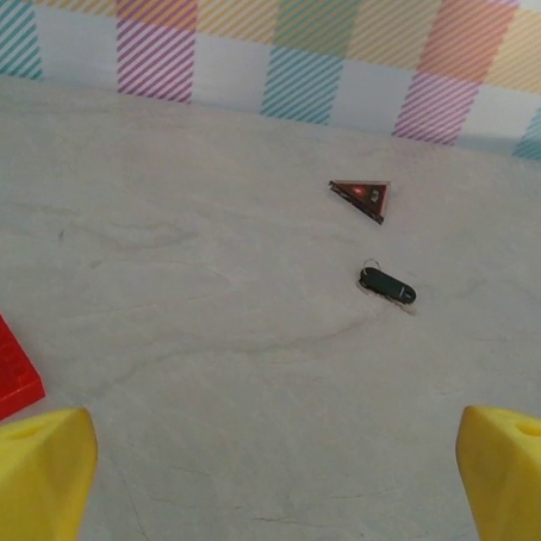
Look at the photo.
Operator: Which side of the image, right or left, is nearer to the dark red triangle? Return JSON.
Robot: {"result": "right"}
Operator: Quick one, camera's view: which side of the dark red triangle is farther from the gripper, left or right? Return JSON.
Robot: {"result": "right"}
